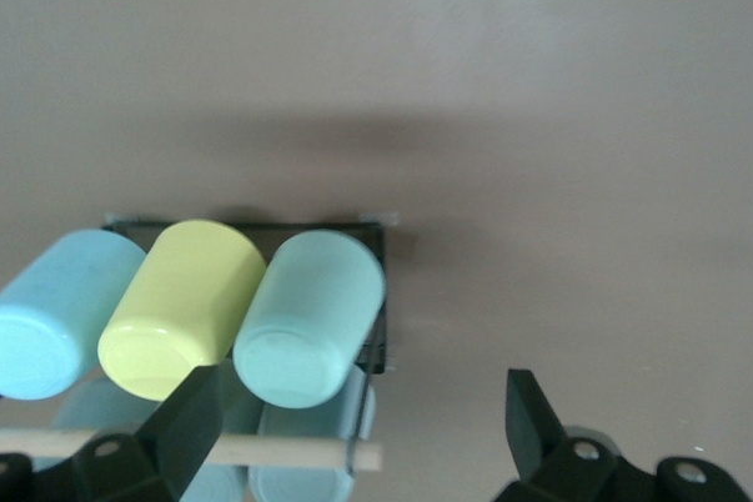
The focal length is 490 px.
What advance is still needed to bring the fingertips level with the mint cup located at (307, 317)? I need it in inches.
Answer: 3.1
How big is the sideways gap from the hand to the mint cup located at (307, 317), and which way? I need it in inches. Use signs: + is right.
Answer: -1.4
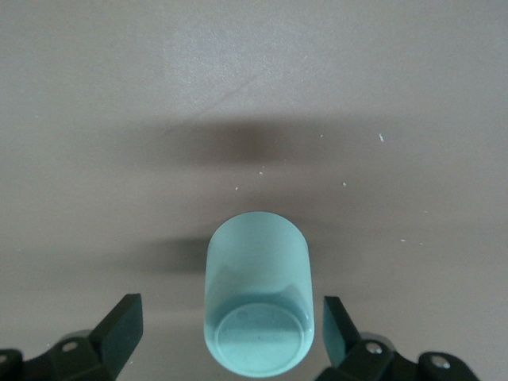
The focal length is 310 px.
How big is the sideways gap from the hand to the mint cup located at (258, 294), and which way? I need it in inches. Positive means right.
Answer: 0.5
